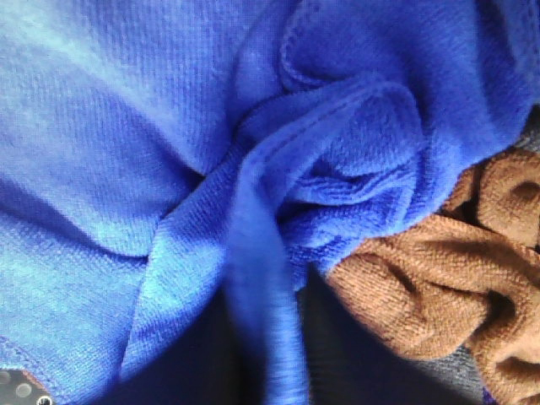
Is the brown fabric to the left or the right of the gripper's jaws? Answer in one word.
Right
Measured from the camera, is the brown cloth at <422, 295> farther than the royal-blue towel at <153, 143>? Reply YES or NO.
YES
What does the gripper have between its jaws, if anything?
It is holding a fold of blue cloth.
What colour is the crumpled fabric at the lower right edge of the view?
Brown, slightly orange
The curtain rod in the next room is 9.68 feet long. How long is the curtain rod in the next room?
The curtain rod is 9.68 feet long.
